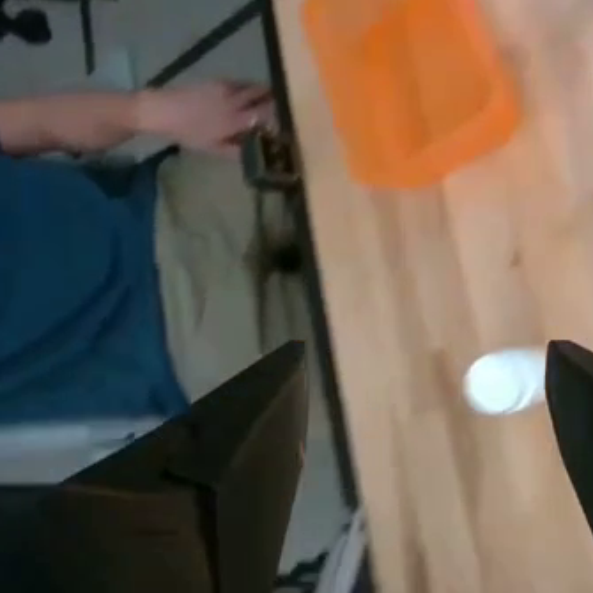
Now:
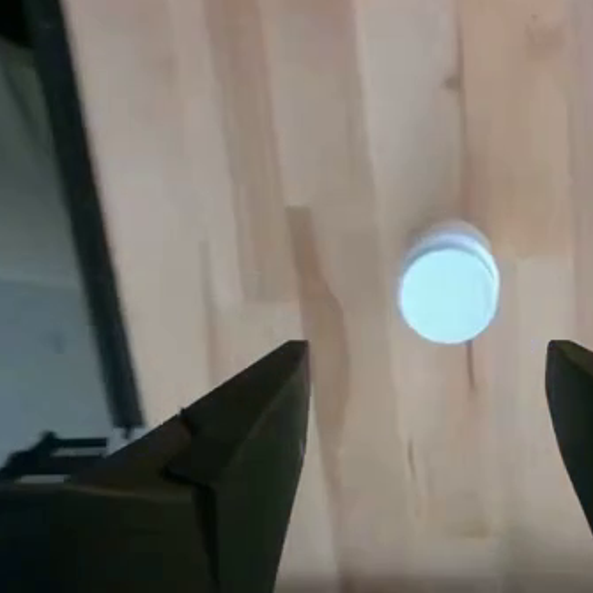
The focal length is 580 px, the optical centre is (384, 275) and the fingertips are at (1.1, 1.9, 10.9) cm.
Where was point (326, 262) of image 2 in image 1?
[456, 382]
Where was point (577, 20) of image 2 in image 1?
[583, 212]
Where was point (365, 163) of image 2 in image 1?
[471, 318]
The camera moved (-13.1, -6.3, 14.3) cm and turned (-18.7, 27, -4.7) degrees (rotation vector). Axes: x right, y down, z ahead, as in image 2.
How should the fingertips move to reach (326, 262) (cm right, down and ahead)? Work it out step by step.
Match in image 1: (456, 382)
Lens distortion: small
Without the rotation = (456, 382) rotated by (18.7, -27, 4.7) degrees = (170, 182)
Parallax in x = 170 − 326 = -156 px
Pixels from centre = 170 − 384 = -214 px
Depth = (focal length × move right − pixels from centre × move ahead) ÷ parallax = (580 × (-13.1) − (-214) × 14.3) ÷ (-156) = (-7598 − (-3060.2)) ÷ (-156) = -4537.8 ÷ (-156) = 29.1 cm
Right of the camera = (x − centre x) × depth ÷ focal length = (326 − 384) × 29.1 ÷ 580 = -2.9 cm
Down from the camera = (y − centre y) × depth ÷ focal length = (262 − 275) × 29.1 ÷ 580 = -0.7 cm
Offset = (right, down, depth) − fingertips = (-2.9, -0.7, 29.1) − (1.1, 1.9, 10.9) = (-4.0, -2.6, 18.2) cm
Between the fingers? no
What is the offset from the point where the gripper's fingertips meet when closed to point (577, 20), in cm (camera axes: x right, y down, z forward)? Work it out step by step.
Match in image 1: (583, 212)
Lens distortion: small
Without the rotation = (583, 212) rotated by (18.7, -27, 4.7) degrees = (317, 17)
Parallax in x = 317 − 577 = -260 px
Pixels from centre = 317 − 384 = -67 px
Depth = (focal length × move right − pixels from centre × move ahead) ÷ parallax = (580 × (-13.1) − (-67) × 14.3) ÷ (-260) = (-7598 − (-958.1)) ÷ (-260) = -6639.9 ÷ (-260) = 25.5 cm
Right of the camera = (x − centre x) × depth ÷ focal length = (577 − 384) × 25.5 ÷ 580 = 8.5 cm
Down from the camera = (y − centre y) × depth ÷ focal length = (20 − 275) × 25.5 ÷ 580 = -11.2 cm
Offset = (right, down, depth) − fingertips = (8.5, -11.2, 25.5) − (1.1, 1.9, 10.9) = (7.4, -13.1, 14.6) cm
Between the fingers? no
